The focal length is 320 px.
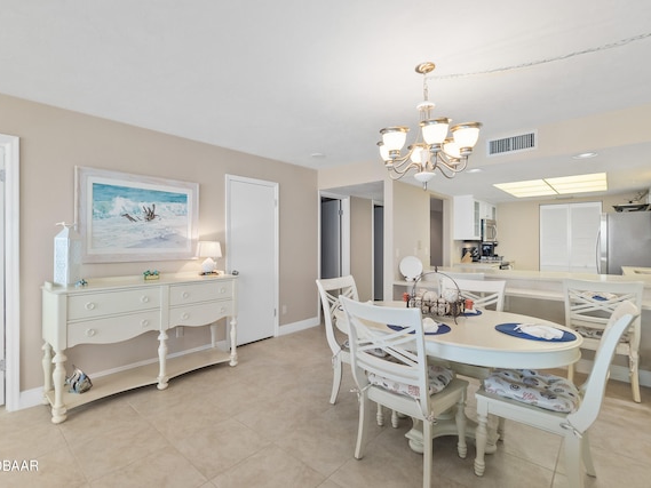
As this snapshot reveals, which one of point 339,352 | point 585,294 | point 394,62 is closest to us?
point 394,62

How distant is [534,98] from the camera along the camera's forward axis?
8.09ft

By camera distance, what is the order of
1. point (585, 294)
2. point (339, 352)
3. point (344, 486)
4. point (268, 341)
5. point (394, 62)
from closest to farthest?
point (344, 486), point (394, 62), point (339, 352), point (585, 294), point (268, 341)

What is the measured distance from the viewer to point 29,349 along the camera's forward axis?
94.2 inches

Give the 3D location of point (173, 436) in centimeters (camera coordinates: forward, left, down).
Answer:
(206, 100, 126)

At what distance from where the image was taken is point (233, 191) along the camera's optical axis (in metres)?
3.77

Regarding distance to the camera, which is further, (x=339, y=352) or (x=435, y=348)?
(x=339, y=352)

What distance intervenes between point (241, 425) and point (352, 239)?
11.9 feet

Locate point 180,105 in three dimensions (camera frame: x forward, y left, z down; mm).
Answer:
(2541, 1177, -1118)

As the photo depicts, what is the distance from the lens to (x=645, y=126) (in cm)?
261

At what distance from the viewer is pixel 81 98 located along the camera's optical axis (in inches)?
93.2

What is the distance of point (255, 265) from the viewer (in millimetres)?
4005

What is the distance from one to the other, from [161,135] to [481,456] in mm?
3583

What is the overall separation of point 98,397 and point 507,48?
3576mm

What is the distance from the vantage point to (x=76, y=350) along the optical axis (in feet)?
8.54

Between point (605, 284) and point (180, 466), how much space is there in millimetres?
3285

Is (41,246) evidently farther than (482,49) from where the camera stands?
Yes

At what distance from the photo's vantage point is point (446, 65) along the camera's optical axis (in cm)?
201

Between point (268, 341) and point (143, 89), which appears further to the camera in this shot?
point (268, 341)

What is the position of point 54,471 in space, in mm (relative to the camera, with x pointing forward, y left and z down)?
(1712, 1502, 1259)

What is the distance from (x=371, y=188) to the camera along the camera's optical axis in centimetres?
473

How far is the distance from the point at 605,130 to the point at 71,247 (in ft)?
14.2

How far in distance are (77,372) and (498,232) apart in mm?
7143
